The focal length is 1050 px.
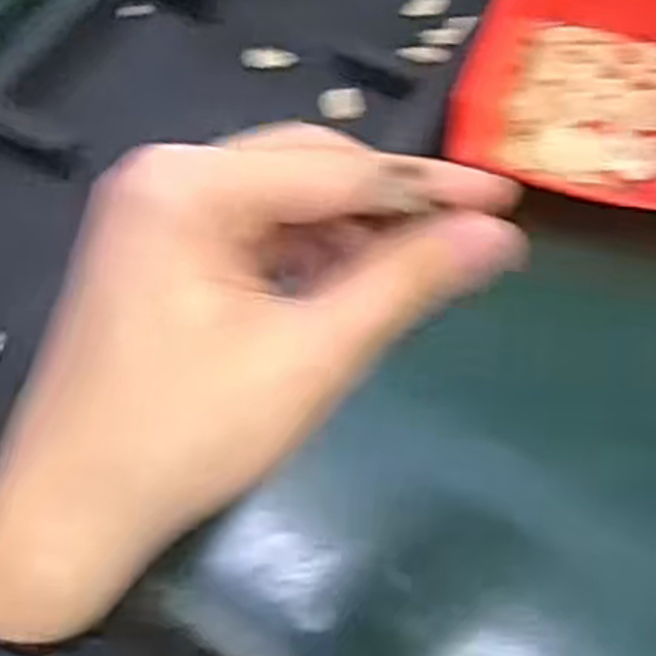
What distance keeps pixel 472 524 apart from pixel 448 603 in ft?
0.12

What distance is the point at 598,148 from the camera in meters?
0.51

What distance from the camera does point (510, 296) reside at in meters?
0.50

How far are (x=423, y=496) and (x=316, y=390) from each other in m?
0.24

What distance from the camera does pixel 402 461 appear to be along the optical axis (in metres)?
0.50

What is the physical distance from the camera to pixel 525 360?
1.625 feet

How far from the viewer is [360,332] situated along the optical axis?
10.79 inches

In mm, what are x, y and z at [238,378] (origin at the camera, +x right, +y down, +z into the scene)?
(-21, 12, 262)

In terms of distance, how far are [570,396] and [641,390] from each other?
3.4cm

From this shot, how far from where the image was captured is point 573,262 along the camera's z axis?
49.0 centimetres

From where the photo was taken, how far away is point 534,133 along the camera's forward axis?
511 millimetres

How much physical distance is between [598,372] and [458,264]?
23.3 centimetres

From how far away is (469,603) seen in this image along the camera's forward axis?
1.596 ft

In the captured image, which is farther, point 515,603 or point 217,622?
point 515,603

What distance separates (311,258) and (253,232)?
51mm

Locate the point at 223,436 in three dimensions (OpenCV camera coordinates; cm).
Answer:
(-2.4, 2.6, 26.3)

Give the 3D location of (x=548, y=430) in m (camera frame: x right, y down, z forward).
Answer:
(0.106, 0.049, 0.492)

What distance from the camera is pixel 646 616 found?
1.538ft

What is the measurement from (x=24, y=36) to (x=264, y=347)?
1.171 ft
